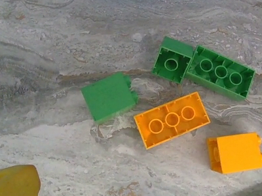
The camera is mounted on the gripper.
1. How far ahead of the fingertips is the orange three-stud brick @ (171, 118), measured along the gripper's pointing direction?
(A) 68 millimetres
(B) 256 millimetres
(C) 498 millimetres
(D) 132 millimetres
(D) 132 millimetres
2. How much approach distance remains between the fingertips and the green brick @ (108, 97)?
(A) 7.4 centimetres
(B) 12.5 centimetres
(B) 12.5 centimetres
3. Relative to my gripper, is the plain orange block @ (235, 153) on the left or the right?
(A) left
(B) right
(B) right
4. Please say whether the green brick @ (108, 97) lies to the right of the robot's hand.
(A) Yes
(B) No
(B) No
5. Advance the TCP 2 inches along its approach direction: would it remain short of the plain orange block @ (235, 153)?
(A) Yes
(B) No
(A) Yes
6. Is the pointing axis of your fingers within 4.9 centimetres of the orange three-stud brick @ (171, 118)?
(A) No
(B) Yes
(A) No
